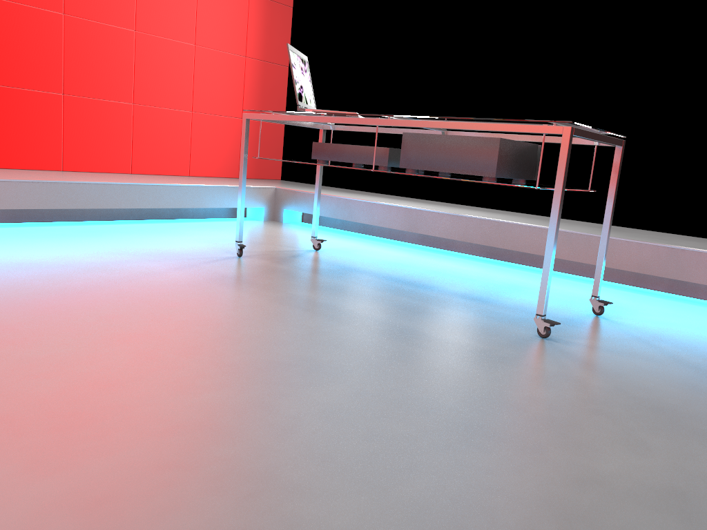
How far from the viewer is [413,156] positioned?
243 centimetres

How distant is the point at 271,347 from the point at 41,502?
814 millimetres

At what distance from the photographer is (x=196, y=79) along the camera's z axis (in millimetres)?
4744

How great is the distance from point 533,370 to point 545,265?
1.44 feet

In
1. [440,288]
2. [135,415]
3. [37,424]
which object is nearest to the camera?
[37,424]

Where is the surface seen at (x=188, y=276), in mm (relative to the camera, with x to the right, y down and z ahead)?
(-653, 45, 2419)

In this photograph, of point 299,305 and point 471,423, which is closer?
point 471,423

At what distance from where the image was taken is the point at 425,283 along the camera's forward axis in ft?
8.88

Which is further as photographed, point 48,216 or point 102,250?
point 48,216

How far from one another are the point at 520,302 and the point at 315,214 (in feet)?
4.17

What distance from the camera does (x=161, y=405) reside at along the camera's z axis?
123 cm

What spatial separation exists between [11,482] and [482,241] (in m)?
2.87

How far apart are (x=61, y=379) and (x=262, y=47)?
4.39 m

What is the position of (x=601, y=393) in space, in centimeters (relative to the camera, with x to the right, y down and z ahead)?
(62, 32, 153)

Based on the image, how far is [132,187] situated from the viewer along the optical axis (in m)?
3.63

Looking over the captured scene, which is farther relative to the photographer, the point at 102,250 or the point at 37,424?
the point at 102,250

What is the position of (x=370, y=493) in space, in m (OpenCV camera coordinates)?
(0.03, 0.36, 0.97)

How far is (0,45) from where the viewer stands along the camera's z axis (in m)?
3.67

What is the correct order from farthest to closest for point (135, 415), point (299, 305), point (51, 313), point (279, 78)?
point (279, 78) → point (299, 305) → point (51, 313) → point (135, 415)

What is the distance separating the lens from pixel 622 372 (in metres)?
1.71

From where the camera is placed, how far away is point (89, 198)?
135 inches

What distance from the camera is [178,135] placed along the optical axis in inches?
186

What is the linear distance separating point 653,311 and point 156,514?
2296 millimetres
